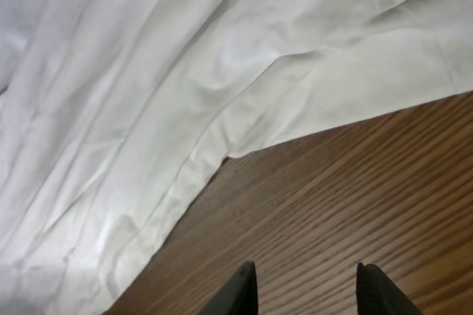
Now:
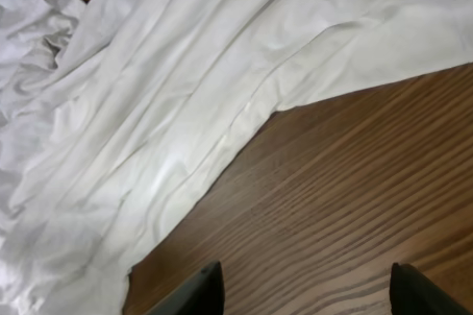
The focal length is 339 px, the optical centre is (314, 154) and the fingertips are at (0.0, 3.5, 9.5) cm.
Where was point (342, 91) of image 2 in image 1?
[304, 132]
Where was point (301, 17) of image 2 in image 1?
[243, 49]
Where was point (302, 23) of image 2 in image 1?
[245, 56]
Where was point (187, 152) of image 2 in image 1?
[131, 205]
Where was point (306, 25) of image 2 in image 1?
[251, 58]
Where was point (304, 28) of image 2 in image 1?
[249, 62]
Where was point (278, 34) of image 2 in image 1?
[217, 72]
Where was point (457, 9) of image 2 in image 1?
[440, 33]
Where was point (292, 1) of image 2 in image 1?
[228, 32]
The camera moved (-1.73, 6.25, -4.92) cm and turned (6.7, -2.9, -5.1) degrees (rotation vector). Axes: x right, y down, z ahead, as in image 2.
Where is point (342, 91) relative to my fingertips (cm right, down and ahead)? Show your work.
In image 1: (304, 132)
Lens distortion: small
Corrected for the turn = (304, 132) rotated by (-6.7, 2.9, 5.1) degrees = (321, 172)
Disparity in y = 172 − 91 = 81 px
Pixels from centre = 172 − 154 = 18 px
Depth = (focal length × move down − pixels from centre × move ahead) ÷ disparity = (339 × 6.25 − 18 × (-4.92)) ÷ 81 = (2118.75 − (-88.56)) ÷ 81 = 2207.31 ÷ 81 = 27.3 cm
Right of the camera = (x − centre x) × depth ÷ focal length = (342 − 314) × 27.3 ÷ 339 = 2.3 cm
Down from the camera = (y − centre y) × depth ÷ focal length = (91 − 154) × 27.3 ÷ 339 = -5.1 cm
From the fingertips = (right, down, depth) − fingertips = (2.3, -5.1, 27.3) − (0.0, 3.5, 9.5) = (2.3, -8.6, 17.8) cm
Between the fingers? no
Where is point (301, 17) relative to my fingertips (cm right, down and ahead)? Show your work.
In image 1: (243, 49)
Lens distortion: small
Corrected for the turn = (243, 49) rotated by (-6.7, 2.9, 5.1) degrees = (270, 87)
Disparity in y = 87 − 17 = 70 px
Pixels from centre = 87 − 154 = -67 px
Depth = (focal length × move down − pixels from centre × move ahead) ÷ disparity = (339 × 6.25 − (-67) × (-4.92)) ÷ 70 = (2118.75 − 329.64) ÷ 70 = 1789.11 ÷ 70 = 25.6 cm
Right of the camera = (x − centre x) × depth ÷ focal length = (301 − 314) × 25.6 ÷ 339 = -1.0 cm
Down from the camera = (y − centre y) × depth ÷ focal length = (17 − 154) × 25.6 ÷ 339 = -10.3 cm
From the fingertips = (right, down, depth) − fingertips = (-1.0, -10.3, 25.6) − (0.0, 3.5, 9.5) = (-1.0, -13.8, 16.1) cm
Between the fingers? no
